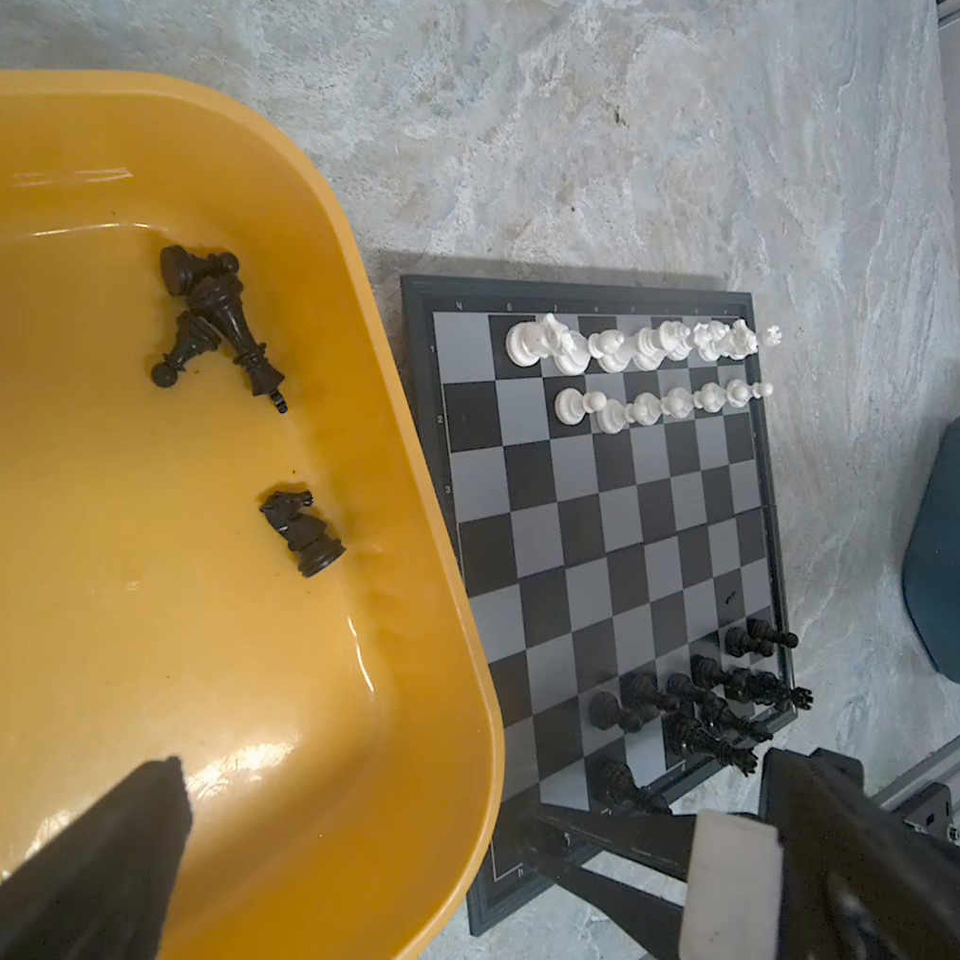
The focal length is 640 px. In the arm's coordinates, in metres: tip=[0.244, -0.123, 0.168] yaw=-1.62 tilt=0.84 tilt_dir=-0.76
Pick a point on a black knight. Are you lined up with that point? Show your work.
Black knight: at (303, 531)
Spot straight below the gripper: (208, 638)
Gap right in the picture ≈ 0.028 m
Gap up in the picture ≈ 0.033 m
Picture right, in the arm's axes = (cos(yaw), sin(yaw)) = (cos(-1.62), sin(-1.62)) = (-0.049, -0.999)
Picture up, in the arm's axes = (-sin(yaw), cos(yaw)) = (0.999, -0.049)
Move = gap right × picture right + gap up × picture up = 0.028 × (-0.049, -0.999) + 0.033 × (0.999, -0.049) = (0.032, -0.030) m
Goal = tip + move = (0.244, -0.123) + (0.032, -0.030) = (0.276, -0.153) m
Length of the move = √(0.032² + (-0.030)²) = 0.044 m
Lined up (within 0.02 m)? 0.044 ≥ 0.02, so no
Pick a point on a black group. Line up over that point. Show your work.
Black group: at (708, 700)
Spot straight below the gripper: (208, 638)
Gap right in the picture ≈ 0.253 m
Gap up in the picture ≈ -0.056 m
Picture right, in the arm's axes = (cos(yaw), sin(yaw)) = (cos(-1.62), sin(-1.62)) = (-0.049, -0.999)
Picture up, in the arm's axes = (-sin(yaw), cos(yaw)) = (0.999, -0.049)
Move = gap right × picture right + gap up × picture up = 0.253 × (-0.049, -0.999) + (-0.056) × (0.999, -0.049) = (-0.068, -0.250) m
Goal = tip + move = (0.244, -0.123) + (-0.068, -0.250) = (0.176, -0.373) m
Length of the move = √((-0.068)² + (-0.250)²) = 0.259 m
Lined up to begin with (within 0.02 m)? 0.259 ≥ 0.02, so no
